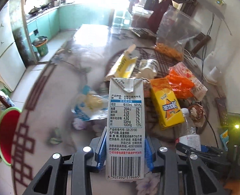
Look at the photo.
Work out which of the milk carton at [126, 118] and the worktop at [61, 95] is closer to the camera.

Closer: the milk carton

Camera-wise, the surface at [88, 64] or the orange plastic wrapper at [179, 85], which is closer?

Looks like the orange plastic wrapper at [179, 85].

Between the milk carton at [126, 118] and the blue-and-white wrapper at [89, 108], what's the distance, in cm?

Looks like 14.4 centimeters.

Depth estimate for the yellow tea carton at [166, 104], please. I need it in cm.

The camera is 22.9 centimeters from the yellow tea carton at [166, 104].

Distance, the worktop at [61, 95] to the yellow tea carton at [166, 104], in cm?

About 26.9 centimeters.

I want to know how far the blue-and-white wrapper at [89, 108] is from the camera. I need it in cm.

It's 22.8 centimeters away.

Farther one, the surface at [83, 19] or the surface at [41, 63]?

The surface at [83, 19] is more distant.

